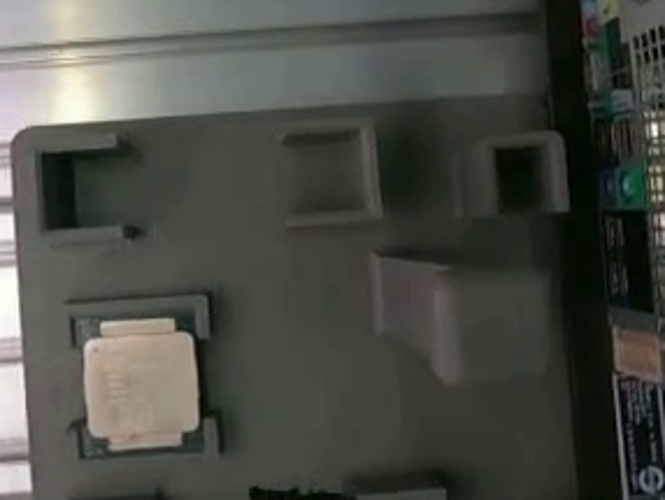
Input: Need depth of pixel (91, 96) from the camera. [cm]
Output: 36.3 cm
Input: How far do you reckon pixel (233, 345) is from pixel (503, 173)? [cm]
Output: 12.5 cm
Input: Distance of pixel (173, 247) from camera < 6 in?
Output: nope
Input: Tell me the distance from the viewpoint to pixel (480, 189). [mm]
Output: 343 mm
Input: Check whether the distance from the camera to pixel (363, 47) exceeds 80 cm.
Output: nope
